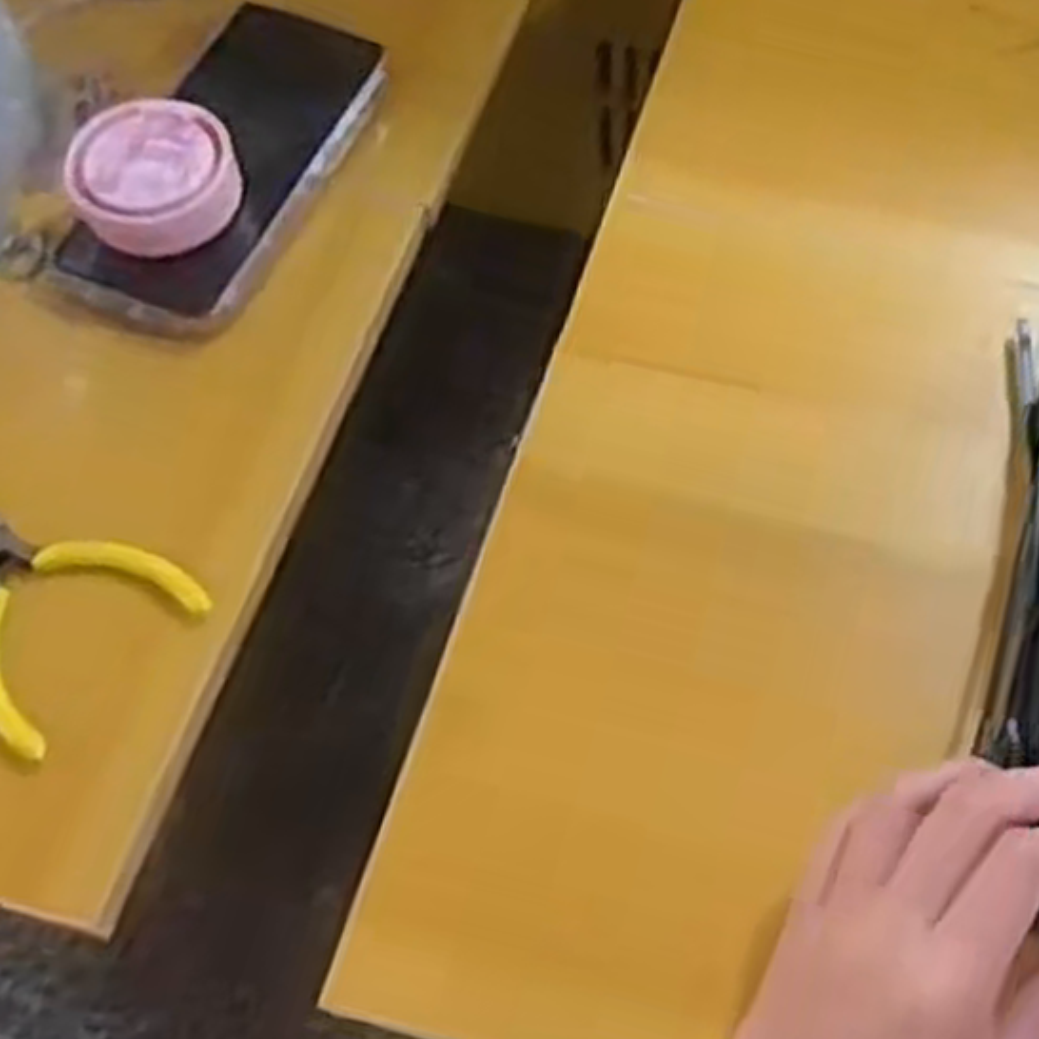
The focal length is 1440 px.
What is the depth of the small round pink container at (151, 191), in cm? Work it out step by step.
Endpoints: (61, 180), (243, 180)
Real span ≈ 6.9 cm
Apparent span = 243 - 61 = 182 px
Distance = focal length · real span / apparent span = 1440 · 6.9 / 182 = 54.6 cm
